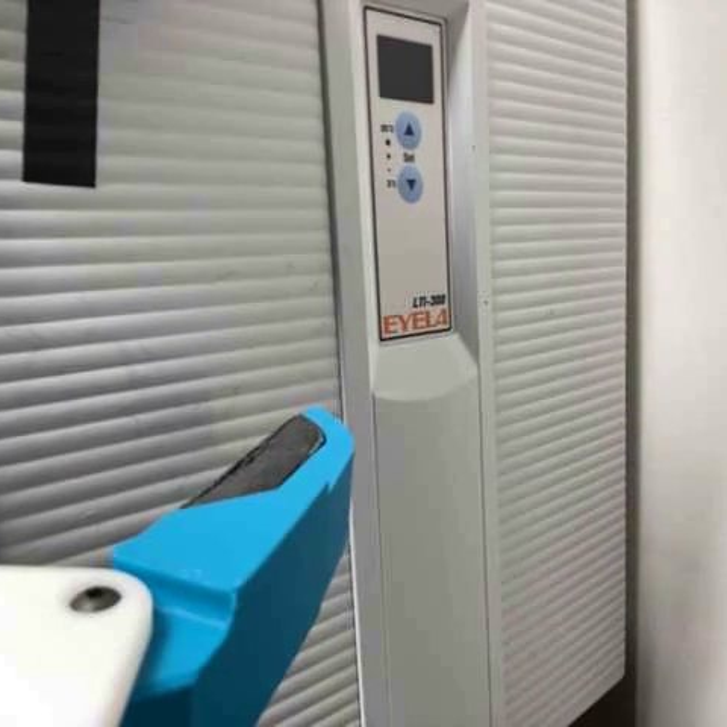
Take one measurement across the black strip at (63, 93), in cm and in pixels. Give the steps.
Physical span ≈ 1.4 cm
Opposite edges: (24, 92), (96, 94)
Span in pixels = sqrt((96 - 24)^2 + (94 - 92)^2) = 72 px
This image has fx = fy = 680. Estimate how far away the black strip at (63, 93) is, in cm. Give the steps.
Distance from the camera = focal length * physical span / span in pixels = 680 * 1.4 / 72 = 13.2 cm
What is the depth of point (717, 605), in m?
0.25
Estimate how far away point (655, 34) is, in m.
0.24
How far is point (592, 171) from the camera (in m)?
0.23
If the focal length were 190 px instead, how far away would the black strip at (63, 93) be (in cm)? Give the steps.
Distance from the camera = focal length * physical span / span in pixels = 190 * 1.4 / 72 = 3.7 cm
